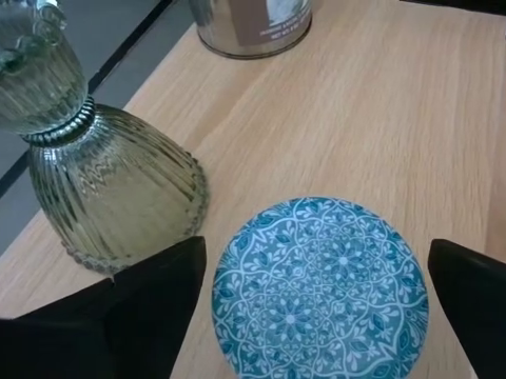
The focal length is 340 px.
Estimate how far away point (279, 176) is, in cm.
16.4
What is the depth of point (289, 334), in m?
0.090
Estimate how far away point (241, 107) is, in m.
0.188
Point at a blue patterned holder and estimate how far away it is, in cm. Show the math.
Position in the image: (319, 304)
Edge pixels: (213, 287), (425, 287)
Size in pixels = 425 - 213 = 212 px
Real size ≈ 6.0 cm
Depth = focal length * real size / size in pixels = 340 * 6.0 / 212 = 9.6 cm
